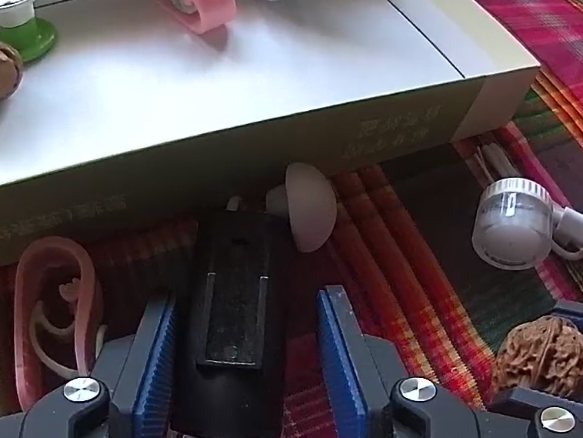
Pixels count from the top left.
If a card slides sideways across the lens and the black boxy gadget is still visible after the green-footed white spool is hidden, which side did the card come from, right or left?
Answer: left
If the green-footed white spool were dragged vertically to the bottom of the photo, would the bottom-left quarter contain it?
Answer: yes
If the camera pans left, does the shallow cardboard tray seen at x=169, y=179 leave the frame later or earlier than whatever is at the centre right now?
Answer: later
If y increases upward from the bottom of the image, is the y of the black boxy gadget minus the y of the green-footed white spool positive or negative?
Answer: negative
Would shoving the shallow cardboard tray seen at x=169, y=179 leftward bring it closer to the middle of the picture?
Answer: no
